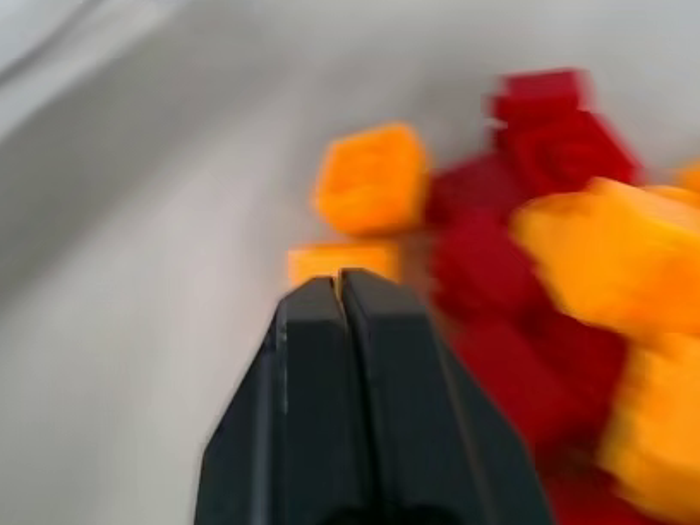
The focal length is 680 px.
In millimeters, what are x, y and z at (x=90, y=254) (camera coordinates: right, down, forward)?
(-102, -3, 259)

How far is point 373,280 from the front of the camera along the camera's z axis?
8.8cm

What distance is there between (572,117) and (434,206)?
0.049m

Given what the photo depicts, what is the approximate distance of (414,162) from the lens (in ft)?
0.698

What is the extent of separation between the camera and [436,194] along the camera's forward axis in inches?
8.45

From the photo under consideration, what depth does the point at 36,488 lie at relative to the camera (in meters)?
0.204

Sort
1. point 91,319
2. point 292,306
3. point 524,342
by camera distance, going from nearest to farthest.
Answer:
point 292,306
point 524,342
point 91,319

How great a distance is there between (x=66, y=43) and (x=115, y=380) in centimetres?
22.5

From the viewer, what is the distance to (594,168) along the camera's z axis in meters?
0.201

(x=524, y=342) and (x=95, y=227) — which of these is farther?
(x=95, y=227)

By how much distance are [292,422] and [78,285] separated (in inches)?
8.31

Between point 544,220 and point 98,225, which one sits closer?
point 544,220

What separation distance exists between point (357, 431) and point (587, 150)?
0.537ft

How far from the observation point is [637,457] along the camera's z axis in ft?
0.458

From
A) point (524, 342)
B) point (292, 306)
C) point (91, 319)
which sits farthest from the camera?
point (91, 319)

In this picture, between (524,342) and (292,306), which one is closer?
(292,306)

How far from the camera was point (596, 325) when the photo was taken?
0.169 metres

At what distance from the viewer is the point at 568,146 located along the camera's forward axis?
0.675 feet

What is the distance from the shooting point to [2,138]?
1.056 ft

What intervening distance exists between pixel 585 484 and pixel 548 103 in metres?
0.113

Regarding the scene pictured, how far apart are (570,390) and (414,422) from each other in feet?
0.366

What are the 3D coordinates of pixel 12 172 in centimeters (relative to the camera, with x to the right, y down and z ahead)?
(-15.7, -4.2, 30.4)

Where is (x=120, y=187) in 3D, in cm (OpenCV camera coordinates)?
(-9.6, -3.1, 27.8)
